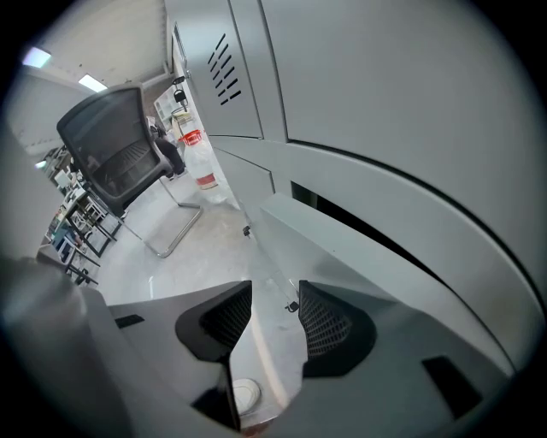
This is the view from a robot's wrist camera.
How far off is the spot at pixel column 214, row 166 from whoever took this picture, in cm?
It's 66.8 centimetres away.
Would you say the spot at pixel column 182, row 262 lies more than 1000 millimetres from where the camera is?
no
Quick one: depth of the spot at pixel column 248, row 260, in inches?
23.3 inches, roughly.
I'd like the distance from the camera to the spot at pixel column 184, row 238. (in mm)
Around 779 millimetres.
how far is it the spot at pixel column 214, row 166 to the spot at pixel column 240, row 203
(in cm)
The distance is about 43.7 centimetres.
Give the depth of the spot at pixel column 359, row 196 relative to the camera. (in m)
Around 0.055 metres.
